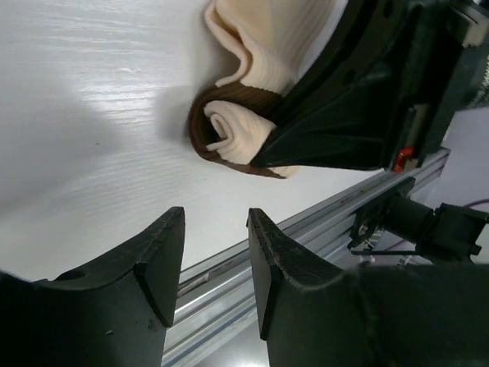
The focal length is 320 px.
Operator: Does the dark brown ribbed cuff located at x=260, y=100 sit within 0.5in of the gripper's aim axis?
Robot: no
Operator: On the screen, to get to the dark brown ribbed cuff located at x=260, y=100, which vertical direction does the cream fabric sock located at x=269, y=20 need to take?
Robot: down
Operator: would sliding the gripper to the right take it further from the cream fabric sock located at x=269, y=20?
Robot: no
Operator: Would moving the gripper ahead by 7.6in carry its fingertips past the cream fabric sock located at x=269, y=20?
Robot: yes
